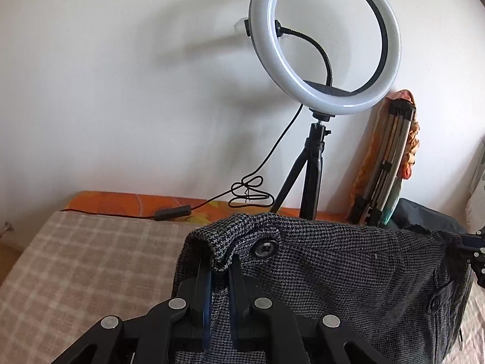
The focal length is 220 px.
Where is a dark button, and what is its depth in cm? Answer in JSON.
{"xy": [266, 247], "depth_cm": 12.7}
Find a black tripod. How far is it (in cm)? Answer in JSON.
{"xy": [312, 155], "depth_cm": 31.6}
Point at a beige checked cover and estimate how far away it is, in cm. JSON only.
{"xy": [85, 268], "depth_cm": 27.8}
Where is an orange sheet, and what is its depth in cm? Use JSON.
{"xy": [117, 203], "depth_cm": 43.1}
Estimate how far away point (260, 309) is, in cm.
7.3
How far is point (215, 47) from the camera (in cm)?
30.1
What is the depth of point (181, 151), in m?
0.412
